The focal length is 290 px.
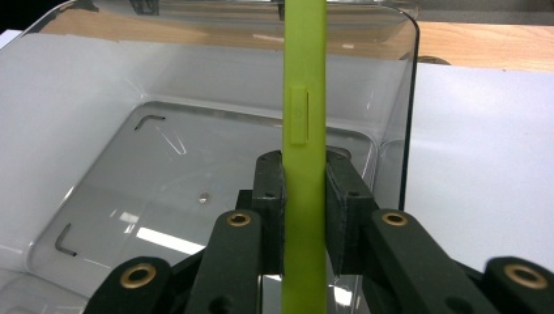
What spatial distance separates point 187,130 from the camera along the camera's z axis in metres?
0.25

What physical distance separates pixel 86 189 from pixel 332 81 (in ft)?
0.73

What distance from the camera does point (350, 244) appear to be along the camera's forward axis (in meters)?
0.07

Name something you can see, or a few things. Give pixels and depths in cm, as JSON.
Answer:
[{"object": "phone", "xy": [305, 98], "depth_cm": 7.9}]

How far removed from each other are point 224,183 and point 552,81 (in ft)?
0.87

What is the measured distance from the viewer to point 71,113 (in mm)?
213

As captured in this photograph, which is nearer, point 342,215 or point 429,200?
point 342,215

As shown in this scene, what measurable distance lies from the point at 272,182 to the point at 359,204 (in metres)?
0.02

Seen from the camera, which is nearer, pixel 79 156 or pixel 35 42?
pixel 35 42

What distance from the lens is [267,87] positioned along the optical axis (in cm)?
25.5

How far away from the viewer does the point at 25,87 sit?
18.2 centimetres

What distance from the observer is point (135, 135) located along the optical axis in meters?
0.25

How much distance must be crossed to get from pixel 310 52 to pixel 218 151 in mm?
161

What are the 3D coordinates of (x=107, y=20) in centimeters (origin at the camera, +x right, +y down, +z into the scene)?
(-12.5, -10.1, 20.9)

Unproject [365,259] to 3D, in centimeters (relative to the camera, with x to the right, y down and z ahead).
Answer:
(2.0, 2.4, 6.5)

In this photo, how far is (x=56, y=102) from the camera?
0.663 feet

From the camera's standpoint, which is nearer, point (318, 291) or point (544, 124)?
point (318, 291)

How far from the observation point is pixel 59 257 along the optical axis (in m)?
0.20
